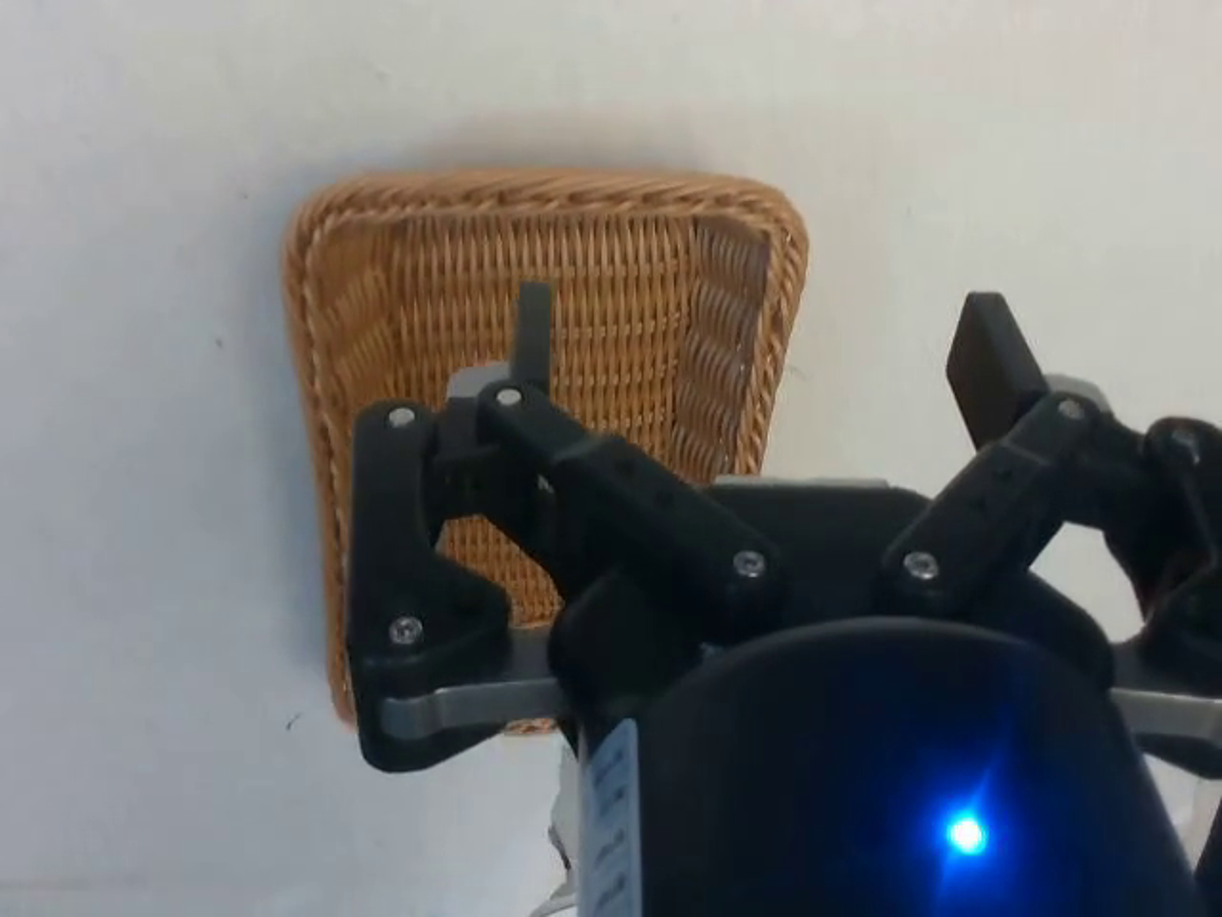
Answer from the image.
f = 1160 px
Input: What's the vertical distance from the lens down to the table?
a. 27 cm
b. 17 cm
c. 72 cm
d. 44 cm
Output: d
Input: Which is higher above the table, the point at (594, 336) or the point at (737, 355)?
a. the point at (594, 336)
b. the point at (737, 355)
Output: b
